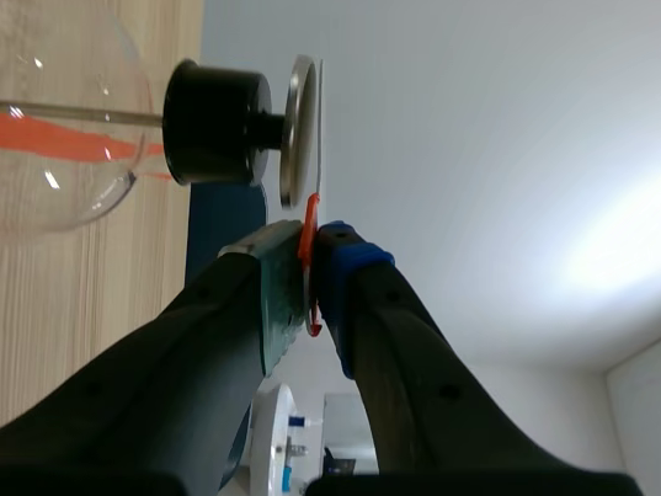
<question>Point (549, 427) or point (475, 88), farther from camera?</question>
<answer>Point (549, 427).</answer>
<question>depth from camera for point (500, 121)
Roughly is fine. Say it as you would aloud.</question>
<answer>One hundred twenty-seven centimetres.</answer>
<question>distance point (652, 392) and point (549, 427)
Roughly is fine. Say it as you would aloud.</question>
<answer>Fifty-seven centimetres.</answer>
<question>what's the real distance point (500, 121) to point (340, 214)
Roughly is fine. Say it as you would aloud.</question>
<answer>Sixty-three centimetres.</answer>
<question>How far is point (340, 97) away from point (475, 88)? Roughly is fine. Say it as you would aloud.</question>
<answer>Thirty-five centimetres.</answer>
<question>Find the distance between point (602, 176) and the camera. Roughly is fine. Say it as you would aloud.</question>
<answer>One hundred forty-one centimetres.</answer>
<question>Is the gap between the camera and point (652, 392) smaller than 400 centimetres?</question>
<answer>Yes.</answer>
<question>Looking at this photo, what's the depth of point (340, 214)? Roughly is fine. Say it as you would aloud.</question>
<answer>One hundred sixty-seven centimetres.</answer>
